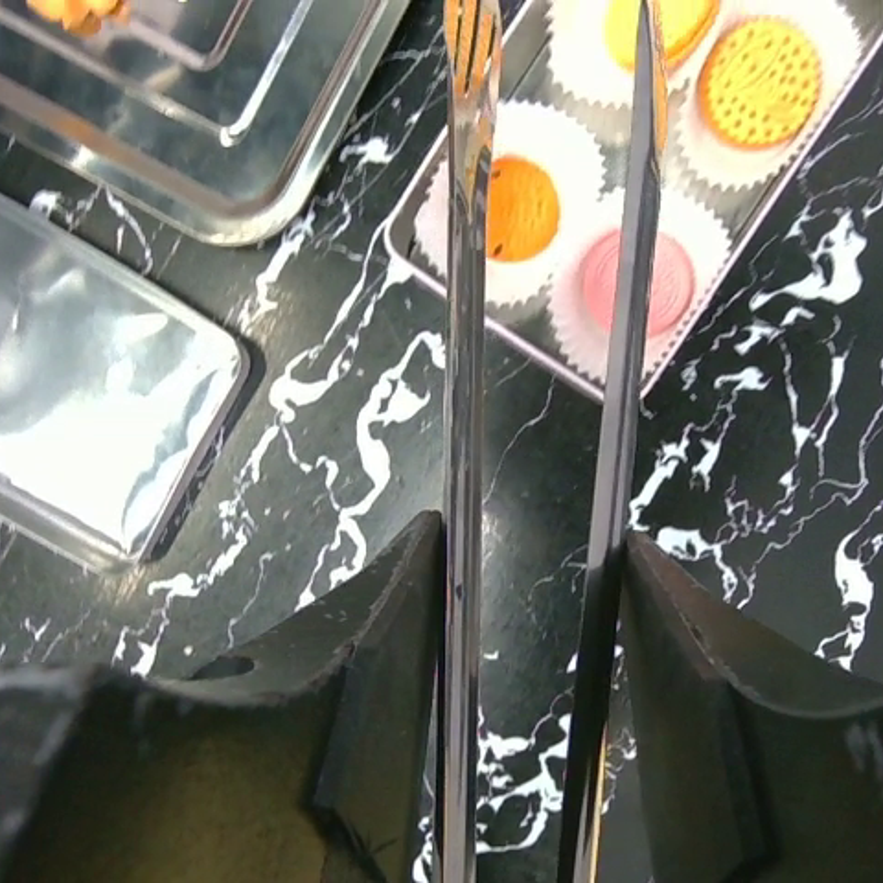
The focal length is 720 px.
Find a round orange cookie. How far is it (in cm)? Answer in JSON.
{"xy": [762, 68], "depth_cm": 29.0}
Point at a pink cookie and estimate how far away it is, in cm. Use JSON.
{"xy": [672, 286], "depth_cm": 30.1}
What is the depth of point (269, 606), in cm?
32.4
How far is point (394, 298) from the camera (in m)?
0.32
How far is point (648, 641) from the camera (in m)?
0.10
